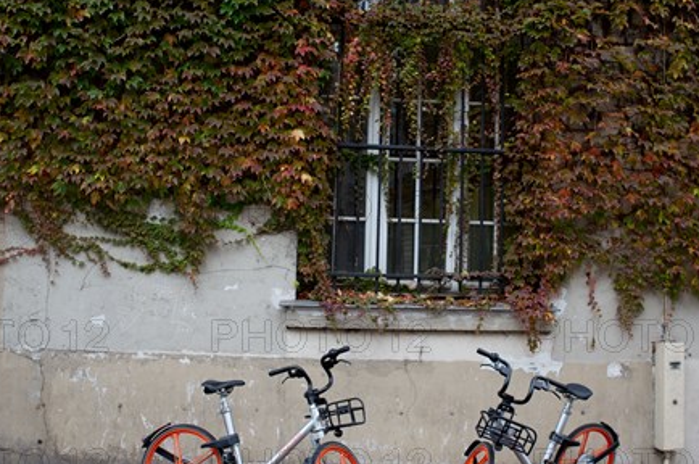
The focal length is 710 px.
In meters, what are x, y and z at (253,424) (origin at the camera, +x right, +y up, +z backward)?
(-0.76, -1.52, -5.63)

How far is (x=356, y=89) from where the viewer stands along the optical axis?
6.08 metres

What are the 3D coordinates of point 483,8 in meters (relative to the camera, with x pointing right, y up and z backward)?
(1.20, 1.99, -6.39)

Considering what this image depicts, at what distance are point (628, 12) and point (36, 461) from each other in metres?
6.10

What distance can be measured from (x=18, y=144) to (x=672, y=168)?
17.3 feet

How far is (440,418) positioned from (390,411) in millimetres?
409

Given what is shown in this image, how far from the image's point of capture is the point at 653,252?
5876 mm

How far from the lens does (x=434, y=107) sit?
6.22m

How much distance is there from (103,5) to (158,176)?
4.51ft

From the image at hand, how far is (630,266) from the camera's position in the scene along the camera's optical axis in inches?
232

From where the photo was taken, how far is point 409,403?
5697 millimetres

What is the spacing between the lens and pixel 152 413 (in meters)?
5.63

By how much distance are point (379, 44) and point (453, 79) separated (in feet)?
2.28

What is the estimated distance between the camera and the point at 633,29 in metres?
6.10

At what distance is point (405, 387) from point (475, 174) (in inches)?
76.0

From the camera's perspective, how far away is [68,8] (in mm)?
5632

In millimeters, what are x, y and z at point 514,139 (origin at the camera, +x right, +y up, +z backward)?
(1399, 784, -6033)

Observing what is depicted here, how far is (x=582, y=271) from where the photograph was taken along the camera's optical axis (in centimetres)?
593
